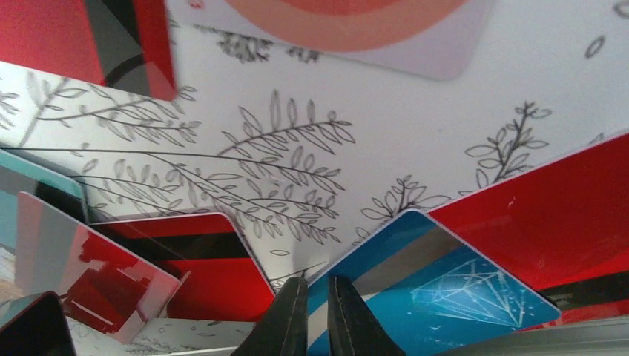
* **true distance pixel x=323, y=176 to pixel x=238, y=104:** 0.024 m
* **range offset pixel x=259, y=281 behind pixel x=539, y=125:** 0.047 m
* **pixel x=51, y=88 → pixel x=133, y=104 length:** 0.021 m
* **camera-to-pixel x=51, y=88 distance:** 0.074 m
